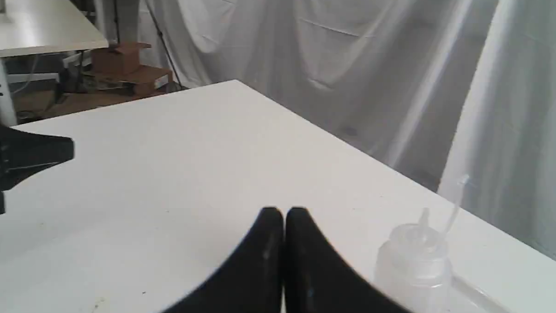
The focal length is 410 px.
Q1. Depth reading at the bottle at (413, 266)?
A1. ~39.1 cm

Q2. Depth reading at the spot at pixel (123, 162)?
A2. ~79.2 cm

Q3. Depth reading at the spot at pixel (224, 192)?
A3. ~73.9 cm

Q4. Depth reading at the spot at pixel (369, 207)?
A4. ~74.9 cm

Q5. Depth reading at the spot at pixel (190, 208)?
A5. ~69.2 cm

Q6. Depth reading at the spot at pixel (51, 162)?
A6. ~47.4 cm

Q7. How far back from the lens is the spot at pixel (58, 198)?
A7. ~67.9 cm

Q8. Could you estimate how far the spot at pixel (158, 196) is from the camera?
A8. ~71.2 cm

